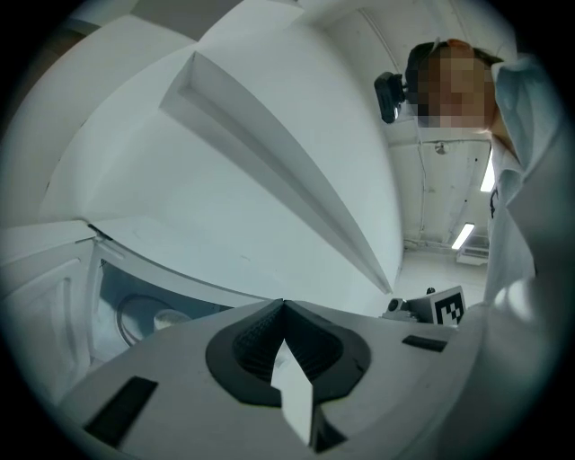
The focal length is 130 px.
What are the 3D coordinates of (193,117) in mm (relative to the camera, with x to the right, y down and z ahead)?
(-316, -384, 327)

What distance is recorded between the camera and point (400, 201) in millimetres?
2059

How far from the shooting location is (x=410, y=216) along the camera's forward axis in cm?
231.9

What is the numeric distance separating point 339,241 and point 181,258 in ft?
3.033

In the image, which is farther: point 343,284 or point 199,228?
point 343,284

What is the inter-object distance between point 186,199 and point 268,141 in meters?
0.366

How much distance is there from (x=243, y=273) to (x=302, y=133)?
0.577m

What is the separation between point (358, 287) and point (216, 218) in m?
1.586

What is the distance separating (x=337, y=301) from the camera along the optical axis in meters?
1.055

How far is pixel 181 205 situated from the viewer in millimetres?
355

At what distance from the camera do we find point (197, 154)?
0.364 meters

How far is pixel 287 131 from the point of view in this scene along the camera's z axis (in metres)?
0.395

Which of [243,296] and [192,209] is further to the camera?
[192,209]

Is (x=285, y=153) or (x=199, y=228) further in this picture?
(x=285, y=153)

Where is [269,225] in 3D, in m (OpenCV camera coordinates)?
(-0.073, -0.019, 0.566)

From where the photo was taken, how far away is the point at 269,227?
57.0 cm

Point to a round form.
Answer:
(148, 319)

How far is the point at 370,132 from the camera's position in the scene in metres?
0.927
